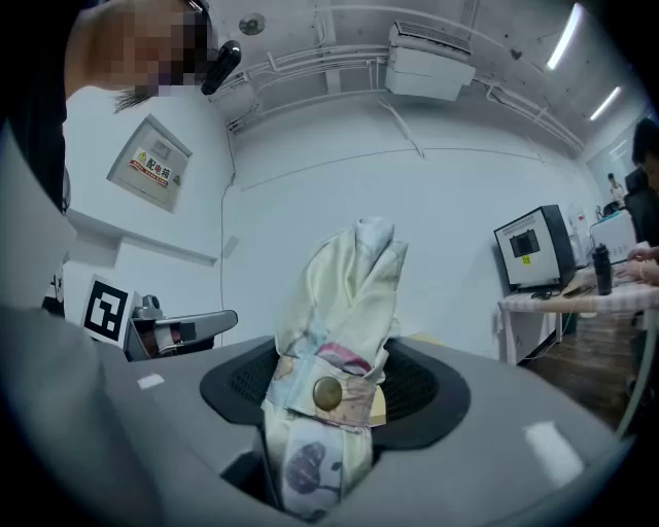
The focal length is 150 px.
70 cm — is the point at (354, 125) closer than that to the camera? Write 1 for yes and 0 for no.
0
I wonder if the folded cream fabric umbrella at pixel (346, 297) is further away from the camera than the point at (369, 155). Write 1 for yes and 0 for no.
0
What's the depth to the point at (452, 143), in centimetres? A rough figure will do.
Depth: 111 cm.
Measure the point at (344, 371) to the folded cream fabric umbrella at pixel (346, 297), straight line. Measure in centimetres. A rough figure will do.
Roughly 4 cm in a straight line.
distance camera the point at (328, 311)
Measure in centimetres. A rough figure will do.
Roughly 9 cm from the viewpoint.
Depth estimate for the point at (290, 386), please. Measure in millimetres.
71 mm.
